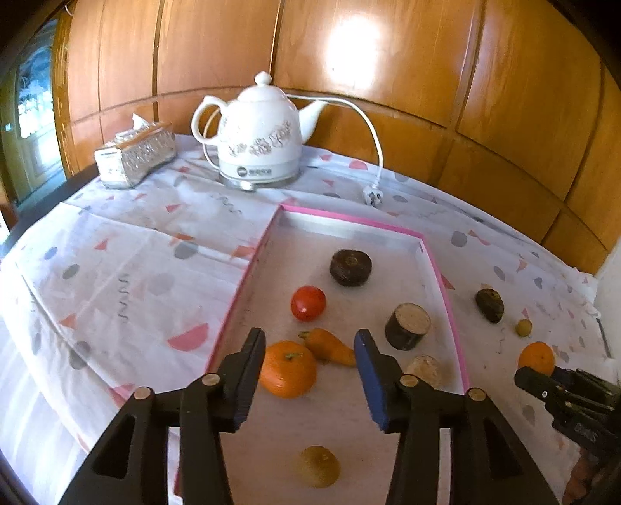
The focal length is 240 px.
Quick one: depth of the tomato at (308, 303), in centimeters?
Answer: 18.8 centimeters
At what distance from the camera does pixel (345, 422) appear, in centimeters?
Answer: 14.2 centimeters
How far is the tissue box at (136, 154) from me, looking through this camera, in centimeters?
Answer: 33.2 centimeters
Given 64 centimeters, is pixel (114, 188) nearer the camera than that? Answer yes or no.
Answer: yes
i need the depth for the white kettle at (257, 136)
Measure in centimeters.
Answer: 30.7 centimeters
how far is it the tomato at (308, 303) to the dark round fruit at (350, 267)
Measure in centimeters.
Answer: 6.0 centimeters
